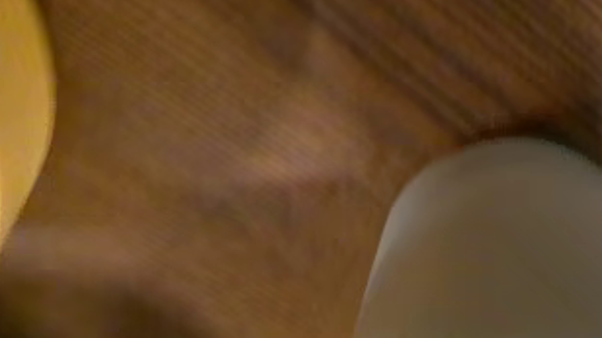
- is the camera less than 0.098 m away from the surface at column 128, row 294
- No.
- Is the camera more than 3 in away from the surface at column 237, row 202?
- Yes.
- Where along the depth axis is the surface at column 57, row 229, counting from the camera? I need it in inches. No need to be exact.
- Roughly 7 in.
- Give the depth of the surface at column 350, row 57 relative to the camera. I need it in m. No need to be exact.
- Roughly 0.14 m.
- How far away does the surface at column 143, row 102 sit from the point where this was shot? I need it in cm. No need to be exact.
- Roughly 15 cm.
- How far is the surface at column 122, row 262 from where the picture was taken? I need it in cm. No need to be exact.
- Roughly 17 cm.
